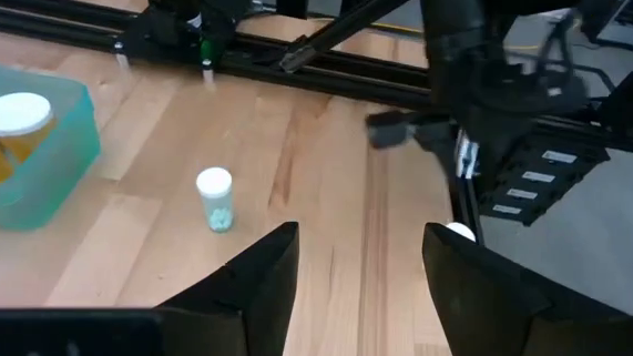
The camera is separated from the surface at (154,262) by 30.1 cm.
Of the white cap near (214,180) and the surface at (600,115), the one in front from the camera's view is the white cap near (214,180).
The depth of the black frame rail near (336,69) is 49.5 cm.
The estimated distance from the surface at (40,284) to the white cap near (214,180) is 15.4 cm.
